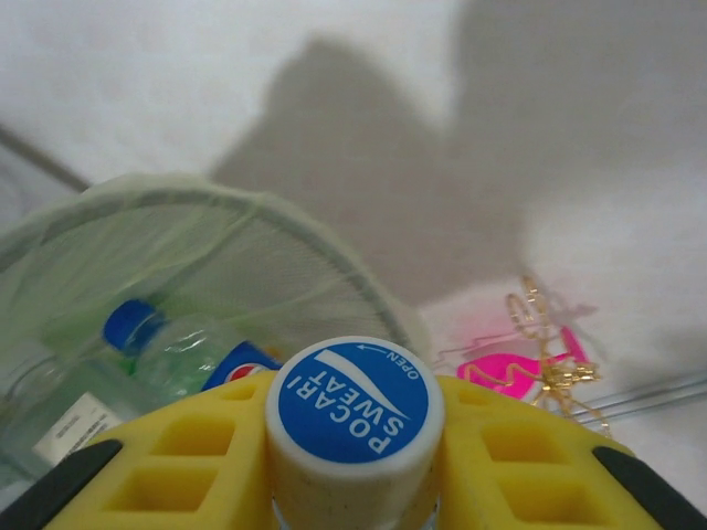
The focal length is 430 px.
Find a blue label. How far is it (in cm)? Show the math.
Position in the image: (351, 402)
Opposite edges: (278, 403), (428, 403)
Apparent span = 428 - 278 = 150 px
Physical span ≈ 2.6 cm
Distance from the camera = focal length · physical span / apparent span = 430 · 2.6 / 150 = 7.5 cm
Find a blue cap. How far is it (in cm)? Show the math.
Position in the image: (130, 315)
Opposite edges: (113, 346), (150, 304)
Apparent span = √((150 - 113)² + (346 - 304)²) = 56 px
Physical span ≈ 3.0 cm
Distance from the camera = focal length · physical span / apparent span = 430 · 3.0 / 56 = 23.0 cm
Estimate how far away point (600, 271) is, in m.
0.541
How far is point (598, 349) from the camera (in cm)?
67.3
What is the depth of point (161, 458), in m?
0.061
